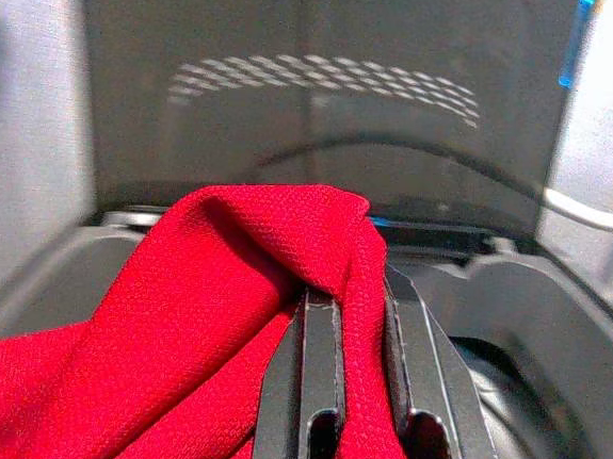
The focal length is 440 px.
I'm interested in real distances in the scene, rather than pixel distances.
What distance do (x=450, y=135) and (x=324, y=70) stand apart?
127 mm

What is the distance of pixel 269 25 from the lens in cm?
35.1

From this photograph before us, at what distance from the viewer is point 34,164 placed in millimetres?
537

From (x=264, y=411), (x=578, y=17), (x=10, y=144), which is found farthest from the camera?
(x=10, y=144)

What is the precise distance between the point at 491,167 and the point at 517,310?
130 millimetres

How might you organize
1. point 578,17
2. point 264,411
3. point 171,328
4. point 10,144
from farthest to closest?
point 10,144
point 578,17
point 171,328
point 264,411

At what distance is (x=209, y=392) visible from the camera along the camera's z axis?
8.9 cm

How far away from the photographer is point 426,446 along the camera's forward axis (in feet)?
0.211

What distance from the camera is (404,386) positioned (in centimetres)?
6.8

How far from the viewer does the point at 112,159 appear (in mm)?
386

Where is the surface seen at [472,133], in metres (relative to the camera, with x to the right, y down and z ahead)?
(0.149, -0.086, 0.389)

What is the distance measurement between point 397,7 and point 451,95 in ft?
0.283

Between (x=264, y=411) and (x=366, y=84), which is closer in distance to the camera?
(x=264, y=411)

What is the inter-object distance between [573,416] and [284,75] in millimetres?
351

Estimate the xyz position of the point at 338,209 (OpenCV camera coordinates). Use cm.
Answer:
(0.7, -0.5, 9.7)

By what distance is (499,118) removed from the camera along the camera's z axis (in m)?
0.384

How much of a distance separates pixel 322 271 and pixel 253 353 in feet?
0.085

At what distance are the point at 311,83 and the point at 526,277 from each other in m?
0.249

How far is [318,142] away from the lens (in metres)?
0.389

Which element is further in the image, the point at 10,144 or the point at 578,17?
the point at 10,144

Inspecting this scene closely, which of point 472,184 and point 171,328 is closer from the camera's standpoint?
point 171,328

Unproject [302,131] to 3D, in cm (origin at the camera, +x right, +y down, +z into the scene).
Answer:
(-0.4, -8.7, 38.5)

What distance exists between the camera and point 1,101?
499mm
